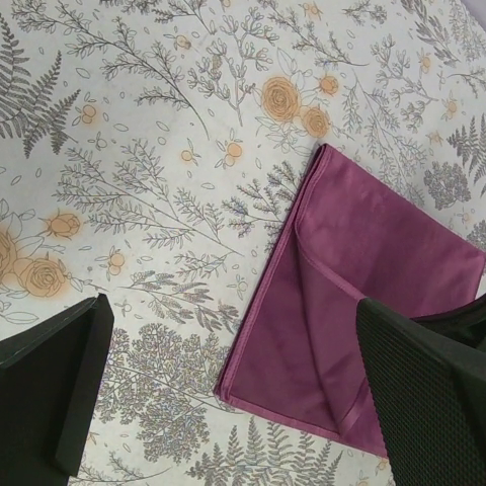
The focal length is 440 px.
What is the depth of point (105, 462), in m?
0.322
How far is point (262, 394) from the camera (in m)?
0.375
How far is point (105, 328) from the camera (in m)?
0.142
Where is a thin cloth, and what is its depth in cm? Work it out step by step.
Position in the image: (361, 247)
Endpoints: (305, 431), (405, 200)
Apparent size = sqrt((405 - 305)^2 + (431 - 200)^2) = 252 px
Actual size ≈ 24.4 cm
Depth = focal length * actual size / apparent size = 440 * 24.4 / 252 = 42.6 cm
